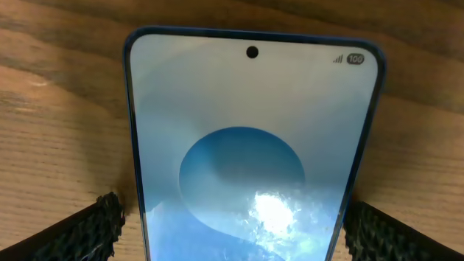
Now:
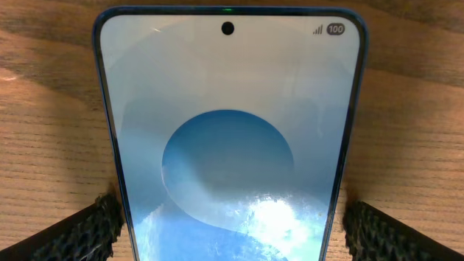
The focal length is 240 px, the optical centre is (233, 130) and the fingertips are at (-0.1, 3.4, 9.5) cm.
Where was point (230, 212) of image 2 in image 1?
[240, 221]
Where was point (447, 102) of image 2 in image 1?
[457, 130]
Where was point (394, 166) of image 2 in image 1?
[399, 187]
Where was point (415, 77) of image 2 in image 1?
[428, 105]
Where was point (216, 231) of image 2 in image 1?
[225, 238]
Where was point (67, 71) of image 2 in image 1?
[95, 80]
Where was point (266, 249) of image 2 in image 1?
[272, 258]
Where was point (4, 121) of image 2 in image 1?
[32, 123]
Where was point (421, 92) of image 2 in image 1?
[433, 119]
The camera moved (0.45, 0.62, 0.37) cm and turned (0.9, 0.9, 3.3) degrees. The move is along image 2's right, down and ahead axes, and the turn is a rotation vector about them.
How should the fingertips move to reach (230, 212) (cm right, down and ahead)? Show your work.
In image 1: (240, 221)
Lens distortion: small
With the camera's turn undone = (240, 221) rotated by (-0.9, -0.9, -3.3) degrees = (242, 225)
Parallax in y = 225 − 212 = 13 px
Pixels from centre = 225 − 130 = 95 px
Depth = (focal length × move down − pixels from centre × move ahead) / parallax = (240 × 0.62 − 95 × 0.37) / 13 = (148.8 − 35.15) / 13 = 113.65 / 13 = 8.7 cm
Right of the camera = (x − centre x) × depth / focal length = (230 − 233) × 8.7 / 240 = -0.1 cm
Down from the camera = (y − centre y) × depth / focal length = (212 − 130) × 8.7 / 240 = 3.0 cm
Offset = (right, down, depth) − fingertips = (-0.1, 3.0, 8.7) − (-0.1, 3.4, 9.5) = (0.0, -0.4, -0.8) cm
Would closing now pinch that exact spot? yes
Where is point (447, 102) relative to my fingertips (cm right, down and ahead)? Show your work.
In image 1: (457, 130)
Lens distortion: small
With the camera's turn undone = (457, 130) rotated by (-0.9, -0.9, -3.3) degrees = (450, 121)
Parallax in y = 121 − 102 = 19 px
Pixels from centre = 121 − 130 = -9 px
Depth = (focal length × move down − pixels from centre × move ahead) / parallax = (240 × 0.62 − (-9) × 0.37) / 19 = (148.8 − (-3.33)) / 19 = 152.13 / 19 = 8.0 cm
Right of the camera = (x − centre x) × depth / focal length = (447 − 233) × 8.0 / 240 = 7.1 cm
Down from the camera = (y − centre y) × depth / focal length = (102 − 130) × 8.0 / 240 = -0.9 cm
Offset = (right, down, depth) − fingertips = (7.1, -0.9, 8.0) − (-0.1, 3.4, 9.5) = (7.2, -4.3, -1.5) cm
Would closing now pinch that exact spot? no
